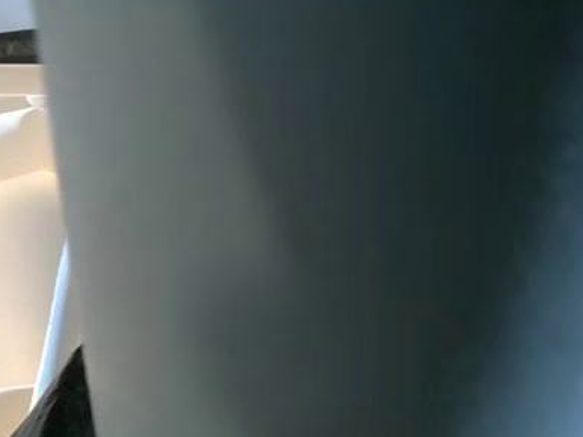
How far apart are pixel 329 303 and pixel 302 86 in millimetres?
17

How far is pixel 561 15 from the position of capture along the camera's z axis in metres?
0.043

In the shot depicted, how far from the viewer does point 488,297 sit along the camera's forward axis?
0.048m

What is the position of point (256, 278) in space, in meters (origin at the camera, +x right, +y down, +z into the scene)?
(-0.003, 0.005, 0.048)

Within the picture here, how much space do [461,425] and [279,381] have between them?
0.016m

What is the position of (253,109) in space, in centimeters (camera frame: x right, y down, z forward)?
(-0.3, -0.8, 4.5)

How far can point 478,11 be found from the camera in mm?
42

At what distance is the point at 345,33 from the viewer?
0.043m

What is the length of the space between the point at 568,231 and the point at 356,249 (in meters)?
0.016

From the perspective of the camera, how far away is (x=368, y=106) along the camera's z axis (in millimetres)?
44

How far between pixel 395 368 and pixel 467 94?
21 millimetres

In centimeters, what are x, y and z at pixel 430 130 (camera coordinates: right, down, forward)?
(0.9, -0.6, 4.4)

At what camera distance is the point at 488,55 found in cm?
4.3

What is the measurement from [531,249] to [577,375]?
16mm

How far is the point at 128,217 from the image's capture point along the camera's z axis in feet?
0.167

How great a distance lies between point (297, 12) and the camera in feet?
0.140

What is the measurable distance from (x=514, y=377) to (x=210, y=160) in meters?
0.031

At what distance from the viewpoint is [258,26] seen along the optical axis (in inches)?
1.71
